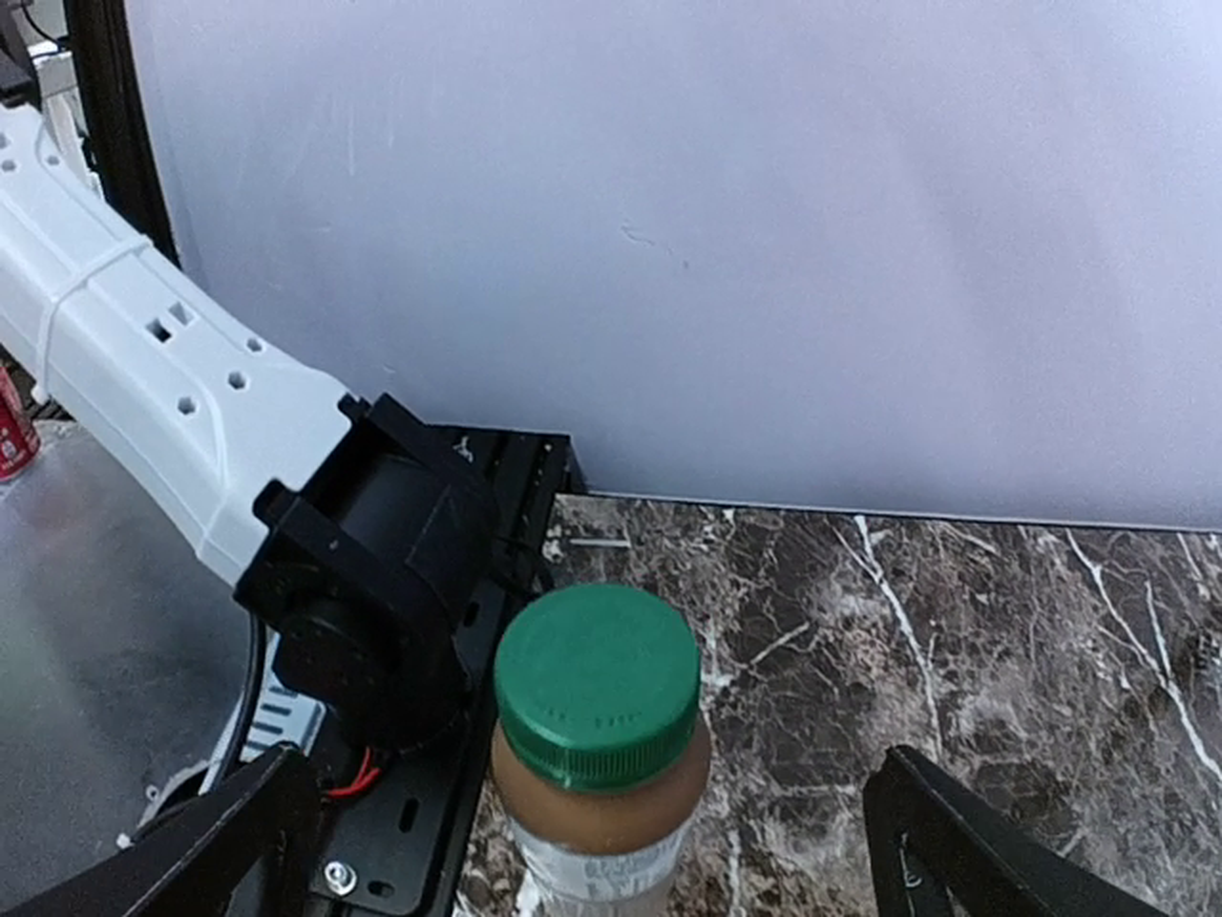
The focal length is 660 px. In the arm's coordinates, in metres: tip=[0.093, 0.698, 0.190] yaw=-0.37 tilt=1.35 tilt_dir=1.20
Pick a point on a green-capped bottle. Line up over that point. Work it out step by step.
Green-capped bottle: pixel (594, 755)
Where the gripper would land: (594, 886)
Error right in the image ≈ 0.001 m
Error up in the image ≈ 0.012 m
Image right, in the arm's axes = (cos(yaw), sin(yaw)) = (cos(-0.37), sin(-0.37)) = (0.932, -0.362)
Image up, in the arm's axes = (-sin(yaw), cos(yaw)) = (0.362, 0.932)
Move = error right * image right + error up * image up = 0.001 * (0.932, -0.362) + 0.012 * (0.362, 0.932) = (0.005, 0.011) m
Target = tip + move = (0.093, 0.698) + (0.005, 0.011) = (0.098, 0.709) m
Distance to move = sqrt(0.005^2 + 0.011^2) = 0.012 m
Lined up to begin with (within 0.02 m)? 0.012 < 0.02, so yes
